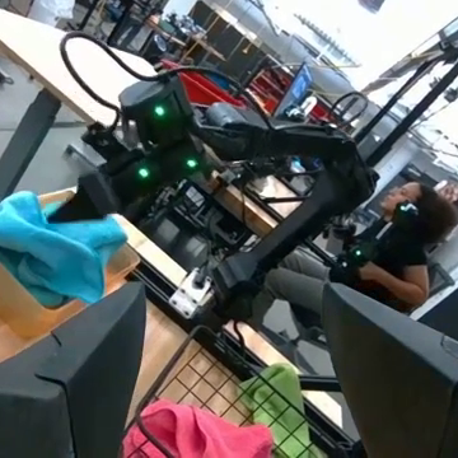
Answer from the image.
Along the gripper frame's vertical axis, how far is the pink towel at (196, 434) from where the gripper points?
32.7 centimetres down
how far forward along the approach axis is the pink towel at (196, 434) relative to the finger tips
27.1 centimetres
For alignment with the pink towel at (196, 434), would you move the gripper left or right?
Left
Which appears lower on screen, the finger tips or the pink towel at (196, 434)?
The pink towel at (196, 434)
